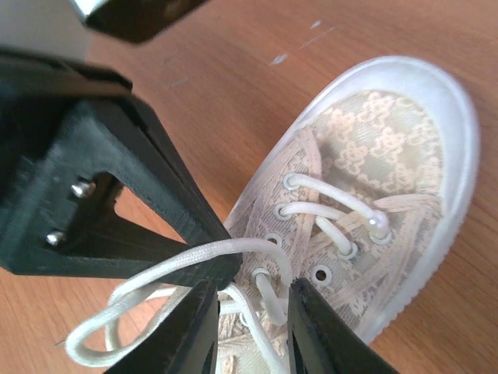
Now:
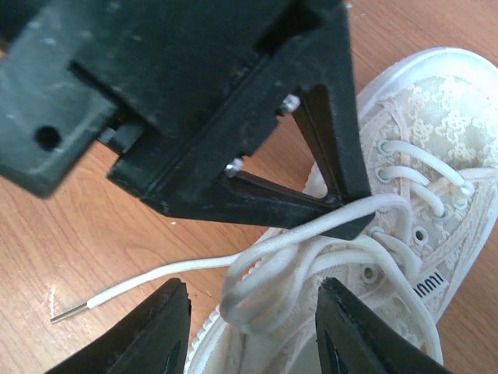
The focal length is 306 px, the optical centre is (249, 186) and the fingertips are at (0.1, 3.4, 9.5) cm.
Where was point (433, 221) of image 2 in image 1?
[339, 259]
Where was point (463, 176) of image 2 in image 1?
[377, 206]
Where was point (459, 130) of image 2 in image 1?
[396, 149]
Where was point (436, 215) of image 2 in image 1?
[342, 252]
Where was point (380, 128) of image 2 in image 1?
[289, 160]
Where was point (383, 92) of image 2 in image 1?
[302, 120]
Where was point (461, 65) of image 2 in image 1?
[388, 77]
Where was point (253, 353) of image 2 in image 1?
out of view
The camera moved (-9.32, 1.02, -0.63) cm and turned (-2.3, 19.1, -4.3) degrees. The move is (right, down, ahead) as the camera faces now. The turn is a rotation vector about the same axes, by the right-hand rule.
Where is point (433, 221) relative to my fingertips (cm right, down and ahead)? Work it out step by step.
In image 1: (339, 259)
Lens distortion: small
Without the rotation = (339, 259) rotated by (2.3, -19.1, 4.3) degrees = (229, 246)
Parallax in x = 229 − 433 = -204 px
Pixels from centre = 229 − 249 = -20 px
Depth = (focal length × move right − pixels from centre × move ahead) / parallax = (306 × (-9.32) − (-20) × (-0.63)) / (-204) = (-2851.92 − 12.6) / (-204) = -2864.52 / (-204) = 14.0 cm
Right of the camera = (x − centre x) × depth / focal length = (433 − 249) × 14.0 / 306 = 8.4 cm
Down from the camera = (y − centre y) × depth / focal length = (221 − 186) × 14.0 / 306 = 1.6 cm
Offset = (right, down, depth) − fingertips = (8.4, 1.6, 14.0) − (0.1, 3.4, 9.5) = (8.3, -1.8, 4.5) cm
Would closing now pinch that exact spot? no
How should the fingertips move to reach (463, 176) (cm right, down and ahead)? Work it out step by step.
In image 1: (377, 206)
Lens distortion: small
Without the rotation = (377, 206) rotated by (2.3, -19.1, 4.3) degrees = (267, 198)
Parallax in x = 267 − 463 = -196 px
Pixels from centre = 267 − 249 = 18 px
Depth = (focal length × move right − pixels from centre × move ahead) / parallax = (306 × (-9.32) − 18 × (-0.63)) / (-196) = (-2851.92 − (-11.34)) / (-196) = -2840.58 / (-196) = 14.5 cm
Right of the camera ≈ 10.3 cm
Down from the camera ≈ -0.5 cm
Offset = (right, down, depth) − fingertips = (10.3, -0.5, 14.5) − (0.1, 3.4, 9.5) = (10.2, -3.9, 5.0) cm
Would closing now pinch that exact spot? no
